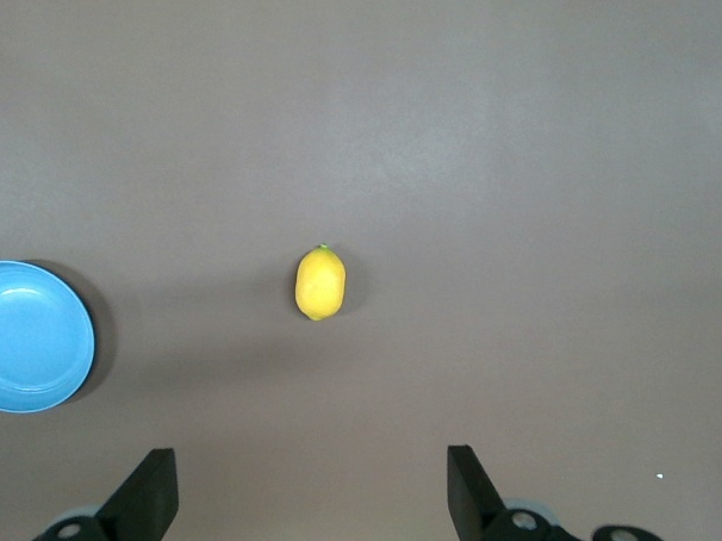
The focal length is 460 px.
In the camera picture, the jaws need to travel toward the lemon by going up.
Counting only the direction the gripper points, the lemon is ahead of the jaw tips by 392 mm.
